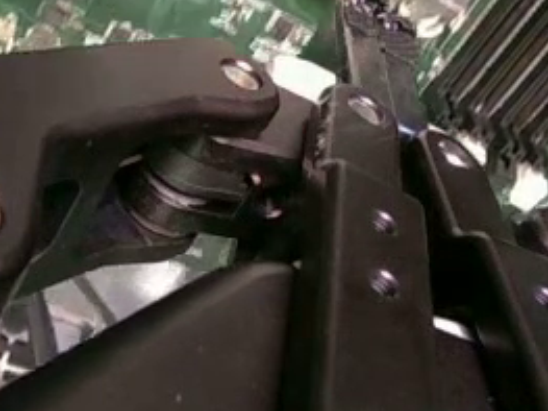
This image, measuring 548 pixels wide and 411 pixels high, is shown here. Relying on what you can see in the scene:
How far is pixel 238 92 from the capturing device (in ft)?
0.361

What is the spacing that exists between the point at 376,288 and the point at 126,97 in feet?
0.121

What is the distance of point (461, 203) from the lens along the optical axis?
0.377 ft

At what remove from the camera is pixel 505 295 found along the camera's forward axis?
0.094m

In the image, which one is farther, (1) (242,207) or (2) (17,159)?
(1) (242,207)

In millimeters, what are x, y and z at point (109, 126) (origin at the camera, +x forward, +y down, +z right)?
(93, -9, -18)

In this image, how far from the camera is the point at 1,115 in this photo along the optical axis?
0.274 ft

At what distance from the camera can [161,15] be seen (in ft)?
0.666

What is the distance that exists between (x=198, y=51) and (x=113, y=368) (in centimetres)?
5.6

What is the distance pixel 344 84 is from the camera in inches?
5.08

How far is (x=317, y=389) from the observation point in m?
0.070

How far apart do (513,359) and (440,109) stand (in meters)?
0.127

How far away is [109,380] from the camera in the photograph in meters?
0.069

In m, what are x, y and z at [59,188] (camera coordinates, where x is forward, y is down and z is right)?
(0.097, -0.002, -0.025)

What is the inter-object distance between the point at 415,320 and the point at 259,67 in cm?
5.0

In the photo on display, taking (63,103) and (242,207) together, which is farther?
(242,207)

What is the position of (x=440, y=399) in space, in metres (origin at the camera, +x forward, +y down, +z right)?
(0.075, 0.017, 0.015)

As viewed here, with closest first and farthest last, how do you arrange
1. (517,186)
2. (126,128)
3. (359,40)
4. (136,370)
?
(136,370) → (126,128) → (359,40) → (517,186)

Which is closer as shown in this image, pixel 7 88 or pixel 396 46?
pixel 7 88

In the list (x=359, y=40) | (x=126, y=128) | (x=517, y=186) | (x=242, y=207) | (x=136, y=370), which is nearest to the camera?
(x=136, y=370)

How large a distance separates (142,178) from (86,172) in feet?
0.049

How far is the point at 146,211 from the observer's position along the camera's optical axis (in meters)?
0.112

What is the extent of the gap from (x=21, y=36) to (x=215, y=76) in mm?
114
